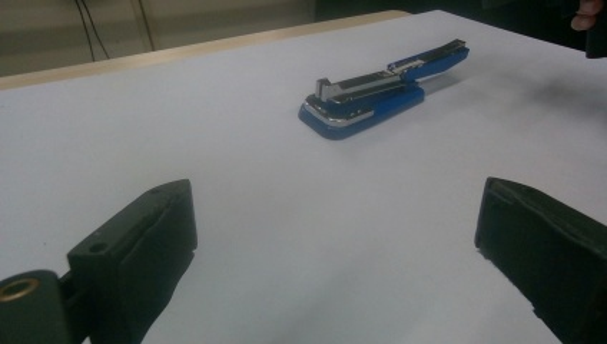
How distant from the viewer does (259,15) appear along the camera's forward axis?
158.2 centimetres

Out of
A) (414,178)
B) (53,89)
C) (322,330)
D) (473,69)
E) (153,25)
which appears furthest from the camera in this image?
(153,25)

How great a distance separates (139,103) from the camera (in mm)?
300

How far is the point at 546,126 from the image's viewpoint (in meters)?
0.30

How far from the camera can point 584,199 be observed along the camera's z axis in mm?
227

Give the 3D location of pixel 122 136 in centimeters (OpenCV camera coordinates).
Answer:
(-15.2, -3.0, 26.0)

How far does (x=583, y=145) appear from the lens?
0.916 ft

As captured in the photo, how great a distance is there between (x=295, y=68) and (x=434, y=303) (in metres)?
0.30

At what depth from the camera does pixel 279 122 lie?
285mm

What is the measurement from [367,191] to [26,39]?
1363 mm

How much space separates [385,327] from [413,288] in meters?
0.03

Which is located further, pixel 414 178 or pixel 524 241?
pixel 414 178

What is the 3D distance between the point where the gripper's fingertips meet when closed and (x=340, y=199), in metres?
0.10

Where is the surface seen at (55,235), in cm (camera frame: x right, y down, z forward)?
(-14.9, 3.8, 18.5)

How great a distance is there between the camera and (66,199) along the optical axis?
206 mm

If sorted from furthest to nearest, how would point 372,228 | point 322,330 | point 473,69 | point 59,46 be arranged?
point 59,46 → point 473,69 → point 372,228 → point 322,330

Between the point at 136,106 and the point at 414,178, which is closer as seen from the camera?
the point at 414,178

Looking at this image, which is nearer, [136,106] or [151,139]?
[151,139]

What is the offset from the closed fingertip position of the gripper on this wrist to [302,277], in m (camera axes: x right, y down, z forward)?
(-0.010, 0.050, 0.058)

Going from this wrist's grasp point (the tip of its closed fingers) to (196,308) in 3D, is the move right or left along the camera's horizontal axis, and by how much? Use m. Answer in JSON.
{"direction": "left", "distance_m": 0.064}

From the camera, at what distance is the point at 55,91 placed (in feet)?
1.02

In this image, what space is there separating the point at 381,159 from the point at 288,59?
0.21 m

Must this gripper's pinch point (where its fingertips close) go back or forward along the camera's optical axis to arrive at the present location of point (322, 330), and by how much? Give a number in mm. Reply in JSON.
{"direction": "forward", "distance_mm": 37}

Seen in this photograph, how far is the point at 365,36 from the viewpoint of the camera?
46.8cm

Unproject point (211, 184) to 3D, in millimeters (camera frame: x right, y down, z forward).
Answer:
(-66, 9, 223)

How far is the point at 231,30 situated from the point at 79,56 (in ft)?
2.19
